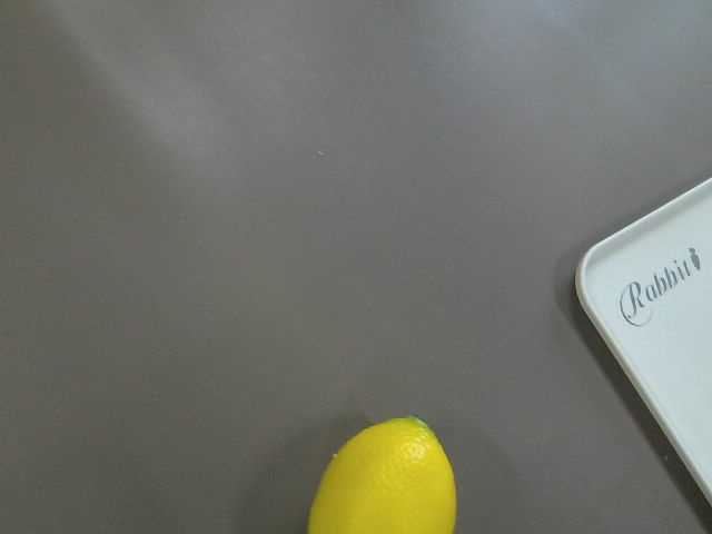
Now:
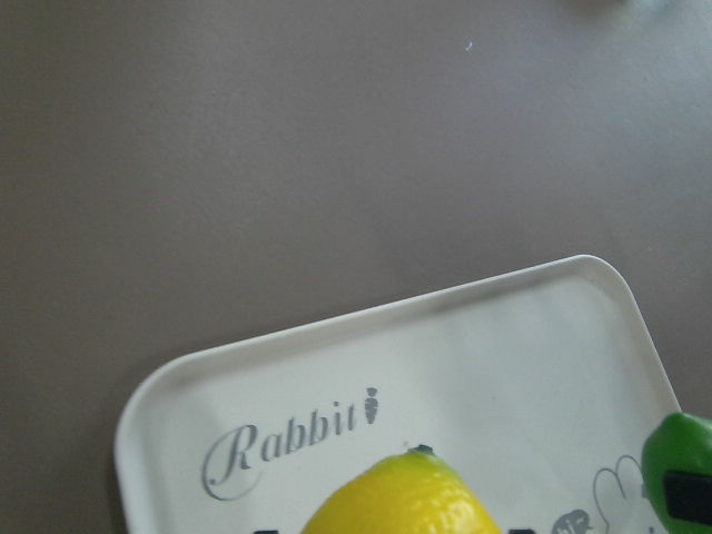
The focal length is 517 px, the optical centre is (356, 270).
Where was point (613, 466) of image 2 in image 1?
out of view
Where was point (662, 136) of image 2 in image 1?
out of view
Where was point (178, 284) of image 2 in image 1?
[558, 205]
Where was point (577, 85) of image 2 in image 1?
out of view
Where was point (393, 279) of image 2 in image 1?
[676, 176]
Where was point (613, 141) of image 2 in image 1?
out of view
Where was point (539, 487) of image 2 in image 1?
out of view
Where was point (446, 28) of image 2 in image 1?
out of view
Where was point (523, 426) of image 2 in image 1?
out of view
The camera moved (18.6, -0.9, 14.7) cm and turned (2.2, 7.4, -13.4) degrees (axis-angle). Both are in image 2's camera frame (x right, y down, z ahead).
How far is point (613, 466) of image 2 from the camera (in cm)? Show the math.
Match in image 1: out of view, so can't triangulate
Depth ≈ 31.1 cm
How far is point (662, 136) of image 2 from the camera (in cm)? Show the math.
Match in image 1: out of view, so can't triangulate
Depth ≈ 44.0 cm
